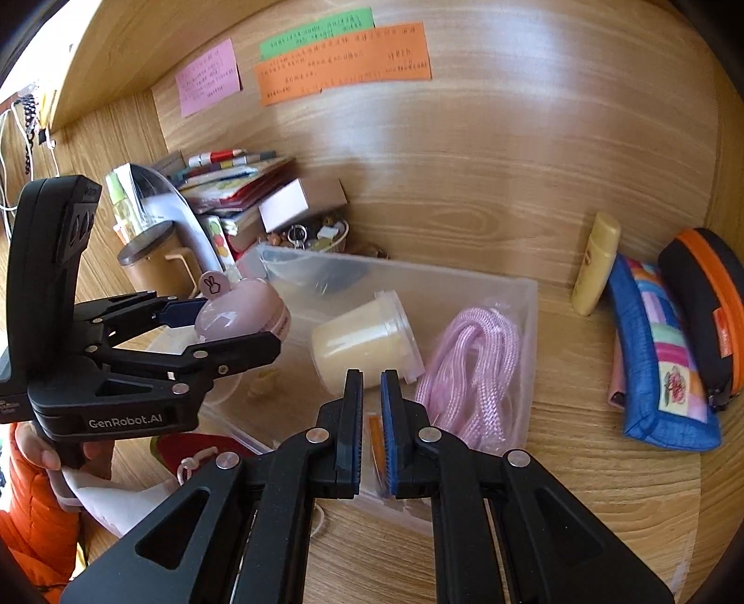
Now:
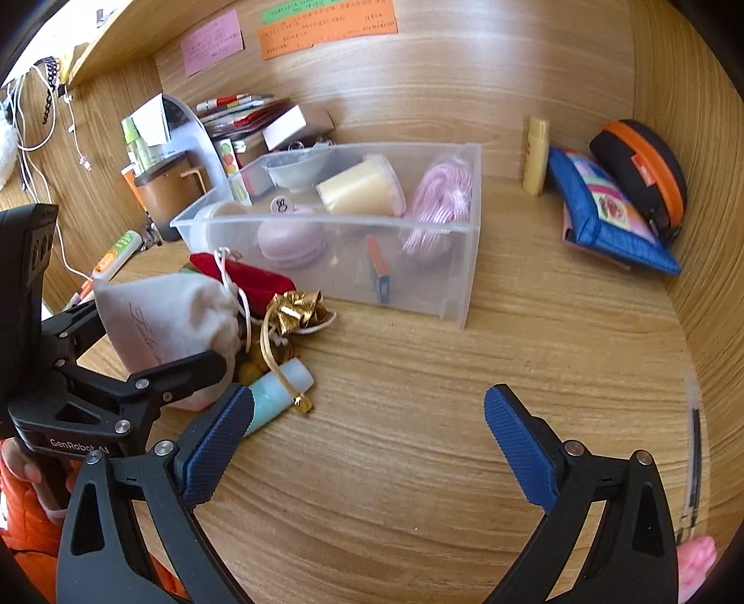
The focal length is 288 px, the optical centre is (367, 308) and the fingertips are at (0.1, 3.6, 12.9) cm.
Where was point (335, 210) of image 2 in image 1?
[330, 369]
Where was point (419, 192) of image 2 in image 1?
[443, 342]
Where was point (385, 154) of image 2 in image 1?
[400, 291]
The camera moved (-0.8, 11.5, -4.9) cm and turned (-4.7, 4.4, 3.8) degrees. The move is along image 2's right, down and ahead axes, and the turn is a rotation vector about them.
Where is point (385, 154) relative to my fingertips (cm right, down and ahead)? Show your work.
In image 1: (400, 291)
Lens distortion: too large to triangulate
Depth by eye ≈ 26.1 cm
Right of the camera ≈ 1.9 cm
Down from the camera ≈ -15.6 cm
From the fingertips = (right, down, depth) - fingertips = (1.9, -15.6, 26.1) - (0.1, 3.6, 12.9) = (1.8, -19.2, 13.2) cm
Is that point where the fingertips would close? no
